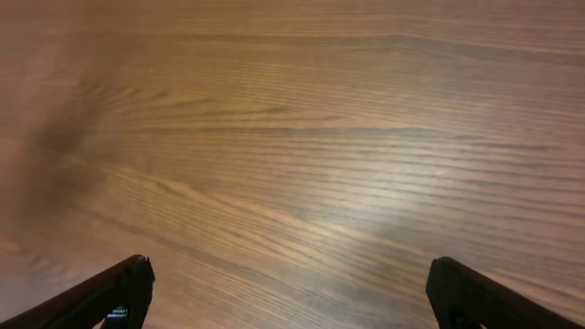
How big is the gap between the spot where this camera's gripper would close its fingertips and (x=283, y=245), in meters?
0.243

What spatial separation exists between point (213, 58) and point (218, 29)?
1.72 inches

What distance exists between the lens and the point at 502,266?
0.263 meters

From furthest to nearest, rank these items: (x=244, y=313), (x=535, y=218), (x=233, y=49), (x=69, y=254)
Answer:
(x=69, y=254), (x=233, y=49), (x=244, y=313), (x=535, y=218)

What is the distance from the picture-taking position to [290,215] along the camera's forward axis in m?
0.334

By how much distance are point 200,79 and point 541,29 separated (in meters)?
0.385

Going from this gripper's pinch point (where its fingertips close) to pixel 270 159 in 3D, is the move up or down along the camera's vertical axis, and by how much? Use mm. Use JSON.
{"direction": "up", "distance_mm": 39}

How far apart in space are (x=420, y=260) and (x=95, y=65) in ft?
1.798

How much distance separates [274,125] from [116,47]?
316 millimetres

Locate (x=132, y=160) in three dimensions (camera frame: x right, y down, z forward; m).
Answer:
(-0.226, -0.004, 0.422)

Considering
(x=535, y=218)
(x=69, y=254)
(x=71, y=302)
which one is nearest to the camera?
(x=71, y=302)

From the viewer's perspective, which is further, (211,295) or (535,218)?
(211,295)

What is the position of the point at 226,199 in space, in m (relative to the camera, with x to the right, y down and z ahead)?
(-0.078, 0.045, 0.363)

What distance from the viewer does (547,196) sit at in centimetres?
26.0

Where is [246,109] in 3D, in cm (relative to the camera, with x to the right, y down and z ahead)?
(-5.5, -6.8, 37.4)

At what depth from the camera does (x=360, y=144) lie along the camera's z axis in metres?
0.321

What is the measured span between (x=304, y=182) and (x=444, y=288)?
251mm

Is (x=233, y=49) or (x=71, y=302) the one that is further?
(x=233, y=49)

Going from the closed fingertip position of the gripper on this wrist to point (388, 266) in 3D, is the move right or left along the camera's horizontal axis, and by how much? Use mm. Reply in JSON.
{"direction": "right", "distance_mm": 98}

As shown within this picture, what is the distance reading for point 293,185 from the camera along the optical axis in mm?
338

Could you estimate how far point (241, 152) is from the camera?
0.367 metres

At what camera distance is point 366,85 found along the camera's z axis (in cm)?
33.0

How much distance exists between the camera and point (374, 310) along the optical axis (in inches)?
11.44

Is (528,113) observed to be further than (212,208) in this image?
No

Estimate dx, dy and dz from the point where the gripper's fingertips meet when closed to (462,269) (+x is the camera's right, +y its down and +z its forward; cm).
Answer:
(4.7, -0.6, -1.4)

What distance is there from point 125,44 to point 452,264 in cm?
53.7

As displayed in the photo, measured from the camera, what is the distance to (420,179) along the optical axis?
296 millimetres
